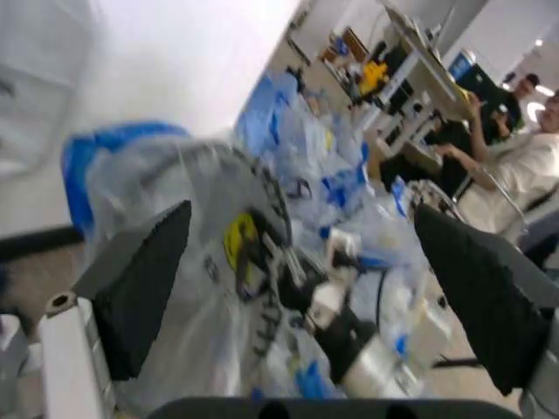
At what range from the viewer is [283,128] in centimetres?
103.1

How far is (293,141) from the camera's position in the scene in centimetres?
101.7

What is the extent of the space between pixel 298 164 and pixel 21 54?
2.403 feet

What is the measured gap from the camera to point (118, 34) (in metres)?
0.395

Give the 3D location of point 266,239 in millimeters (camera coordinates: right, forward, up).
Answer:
(-14, 345, -26)

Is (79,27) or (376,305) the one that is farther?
(376,305)

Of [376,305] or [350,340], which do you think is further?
[376,305]

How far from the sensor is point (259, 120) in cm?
95.1

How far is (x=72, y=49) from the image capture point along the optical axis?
1.156ft

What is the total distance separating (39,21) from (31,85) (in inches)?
2.73

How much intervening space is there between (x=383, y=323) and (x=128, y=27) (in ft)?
2.630

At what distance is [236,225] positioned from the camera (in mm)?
339

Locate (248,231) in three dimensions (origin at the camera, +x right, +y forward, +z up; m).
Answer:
(-0.036, 0.343, -0.019)

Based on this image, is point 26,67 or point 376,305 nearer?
point 26,67

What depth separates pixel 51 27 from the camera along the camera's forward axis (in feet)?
1.070

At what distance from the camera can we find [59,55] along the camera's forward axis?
349 millimetres

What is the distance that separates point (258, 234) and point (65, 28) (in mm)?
296

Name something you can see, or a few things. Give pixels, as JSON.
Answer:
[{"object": "bag", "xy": [175, 192]}]
